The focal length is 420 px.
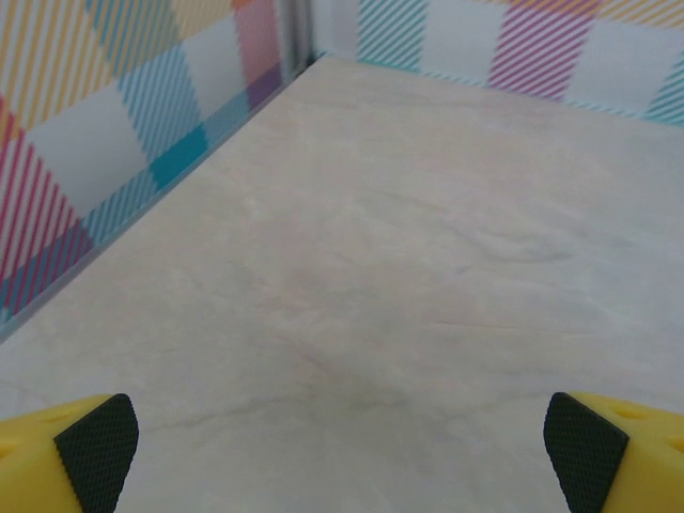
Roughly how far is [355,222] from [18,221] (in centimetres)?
25.8

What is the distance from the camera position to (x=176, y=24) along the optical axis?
15.44 inches

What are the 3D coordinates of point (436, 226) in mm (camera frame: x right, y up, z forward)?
(81, 26, 337)

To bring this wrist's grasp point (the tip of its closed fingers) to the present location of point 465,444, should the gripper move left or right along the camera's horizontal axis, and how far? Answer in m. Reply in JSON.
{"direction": "right", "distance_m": 0.069}

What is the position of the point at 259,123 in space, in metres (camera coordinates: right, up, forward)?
(-0.081, 0.142, 0.444)

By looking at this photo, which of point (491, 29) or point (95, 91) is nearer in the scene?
point (95, 91)

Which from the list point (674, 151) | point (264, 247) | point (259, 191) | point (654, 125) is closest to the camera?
point (264, 247)

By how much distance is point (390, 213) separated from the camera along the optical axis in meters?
0.348

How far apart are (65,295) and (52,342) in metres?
0.038

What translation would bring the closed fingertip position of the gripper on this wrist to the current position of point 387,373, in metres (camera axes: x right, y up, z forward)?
(0.030, -0.035, 0.161)

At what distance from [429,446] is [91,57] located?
1.214ft

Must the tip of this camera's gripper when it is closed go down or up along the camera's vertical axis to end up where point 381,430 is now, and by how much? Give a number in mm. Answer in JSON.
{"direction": "down", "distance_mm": 60}

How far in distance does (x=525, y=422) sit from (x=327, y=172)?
0.837ft

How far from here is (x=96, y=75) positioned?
33.5 centimetres

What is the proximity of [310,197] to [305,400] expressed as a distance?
181 mm

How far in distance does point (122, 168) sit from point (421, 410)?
33.5 centimetres

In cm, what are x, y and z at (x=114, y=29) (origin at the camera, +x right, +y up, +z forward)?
(-17.9, 18.5, 33.6)

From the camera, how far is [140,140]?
397 mm

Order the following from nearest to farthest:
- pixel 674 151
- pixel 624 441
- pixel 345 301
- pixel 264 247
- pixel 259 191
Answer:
pixel 624 441 → pixel 345 301 → pixel 264 247 → pixel 259 191 → pixel 674 151

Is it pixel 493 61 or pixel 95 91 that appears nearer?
pixel 95 91

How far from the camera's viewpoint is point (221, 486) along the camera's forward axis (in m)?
0.214

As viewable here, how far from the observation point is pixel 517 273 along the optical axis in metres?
0.303

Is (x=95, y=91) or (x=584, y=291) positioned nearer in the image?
(x=584, y=291)

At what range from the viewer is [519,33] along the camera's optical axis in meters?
0.460

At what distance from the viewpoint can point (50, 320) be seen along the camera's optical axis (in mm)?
282

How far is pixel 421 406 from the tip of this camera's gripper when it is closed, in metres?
0.163

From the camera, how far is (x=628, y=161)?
391 mm
